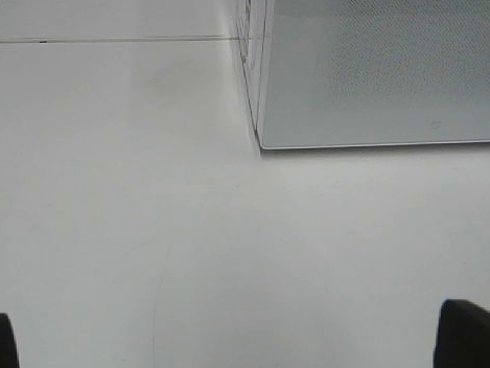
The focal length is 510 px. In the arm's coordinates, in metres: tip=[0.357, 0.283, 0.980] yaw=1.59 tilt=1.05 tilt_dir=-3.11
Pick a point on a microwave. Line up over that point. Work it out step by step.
Microwave: pixel (356, 60)
Going straight down, the gripper lands: below the picture
Gap right in the picture ≈ 0.122 m
Gap up in the picture ≈ 0.346 m
Picture right, in the arm's axes = (cos(yaw), sin(yaw)) = (cos(1.59), sin(1.59)) = (-0.019, 1.000)
Picture up, in the arm's axes = (-sin(yaw), cos(yaw)) = (-1.000, -0.019)
Move = gap right * picture right + gap up * picture up = 0.122 * (-0.019, 1.000) + 0.346 * (-1.000, -0.019) = (-0.348, 0.115) m
New position = tip + move = (0.357, 0.283) + (-0.348, 0.115) = (0.009, 0.398) m
Length of the move = sqrt((-0.348)^2 + 0.115^2) = 0.367 m
Lined up before moving (within 0.02 m)? 0.367 >= 0.02, so no
